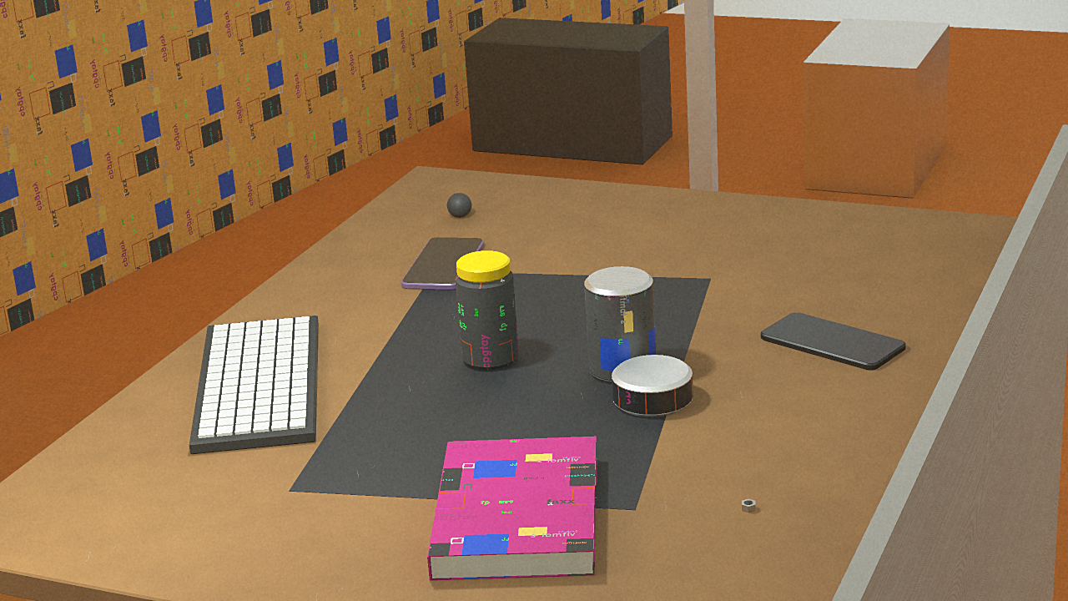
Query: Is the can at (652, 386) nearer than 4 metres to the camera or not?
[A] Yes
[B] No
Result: [A]
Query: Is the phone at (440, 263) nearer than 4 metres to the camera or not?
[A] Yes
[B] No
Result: [A]
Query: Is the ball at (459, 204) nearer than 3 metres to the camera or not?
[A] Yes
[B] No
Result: [A]
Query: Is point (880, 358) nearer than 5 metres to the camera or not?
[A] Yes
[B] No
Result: [A]
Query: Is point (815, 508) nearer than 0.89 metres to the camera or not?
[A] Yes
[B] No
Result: [B]
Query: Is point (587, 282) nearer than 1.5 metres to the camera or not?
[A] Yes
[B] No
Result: [B]
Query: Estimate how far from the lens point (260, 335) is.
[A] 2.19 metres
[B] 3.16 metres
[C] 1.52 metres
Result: [A]
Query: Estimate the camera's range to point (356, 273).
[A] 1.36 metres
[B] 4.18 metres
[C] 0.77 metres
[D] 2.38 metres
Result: [D]
